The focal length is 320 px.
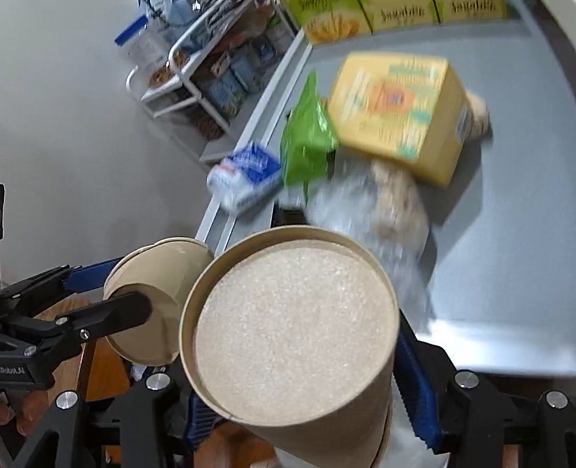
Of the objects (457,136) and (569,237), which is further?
(457,136)

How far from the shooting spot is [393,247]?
0.606ft

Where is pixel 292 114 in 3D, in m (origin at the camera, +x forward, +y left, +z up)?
(0.260, -0.003, 0.100)

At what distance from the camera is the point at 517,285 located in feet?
0.573

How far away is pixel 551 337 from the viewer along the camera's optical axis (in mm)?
146

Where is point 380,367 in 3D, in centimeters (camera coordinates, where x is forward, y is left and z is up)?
(6.5, -2.0, -2.9)

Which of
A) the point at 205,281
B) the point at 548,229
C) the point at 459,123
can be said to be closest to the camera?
the point at 205,281

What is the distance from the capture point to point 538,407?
5.6 cm

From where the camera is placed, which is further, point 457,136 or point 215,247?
point 215,247

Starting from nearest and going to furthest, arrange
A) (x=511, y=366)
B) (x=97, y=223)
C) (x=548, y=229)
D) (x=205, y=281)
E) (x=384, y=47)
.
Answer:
(x=205, y=281) → (x=511, y=366) → (x=548, y=229) → (x=384, y=47) → (x=97, y=223)

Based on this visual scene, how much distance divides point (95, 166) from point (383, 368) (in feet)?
2.547

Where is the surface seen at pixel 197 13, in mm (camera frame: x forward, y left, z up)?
(621, 226, 522)

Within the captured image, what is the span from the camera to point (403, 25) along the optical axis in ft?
1.236

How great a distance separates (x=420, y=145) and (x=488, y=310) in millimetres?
117

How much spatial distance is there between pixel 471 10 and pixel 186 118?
765 millimetres

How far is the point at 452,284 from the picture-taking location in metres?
0.201

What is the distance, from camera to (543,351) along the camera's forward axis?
14.2cm

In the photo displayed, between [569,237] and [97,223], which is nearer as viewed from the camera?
[569,237]

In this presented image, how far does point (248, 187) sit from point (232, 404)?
0.857ft

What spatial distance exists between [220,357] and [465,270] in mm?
187

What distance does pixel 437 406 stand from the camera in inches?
2.57

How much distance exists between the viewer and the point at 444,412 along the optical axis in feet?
0.209

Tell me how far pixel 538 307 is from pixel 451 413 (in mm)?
156
